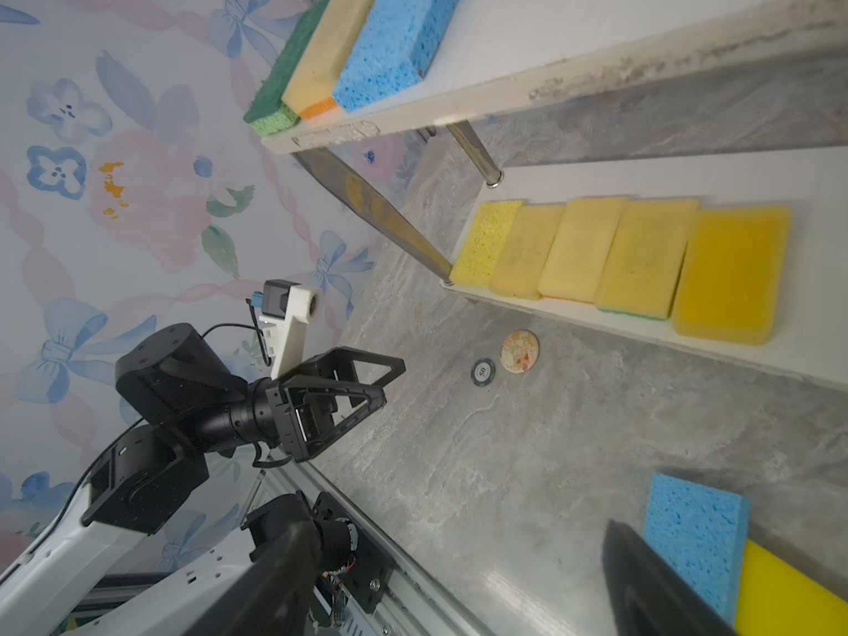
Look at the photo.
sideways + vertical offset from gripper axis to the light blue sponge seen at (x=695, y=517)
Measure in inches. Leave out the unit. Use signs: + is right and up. +8.0, -7.4
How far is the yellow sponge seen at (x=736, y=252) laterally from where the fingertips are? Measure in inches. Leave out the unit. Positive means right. +9.5
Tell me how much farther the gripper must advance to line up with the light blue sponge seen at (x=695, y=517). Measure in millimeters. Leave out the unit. 152
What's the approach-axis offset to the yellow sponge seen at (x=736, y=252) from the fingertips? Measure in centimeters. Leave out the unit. 24.8
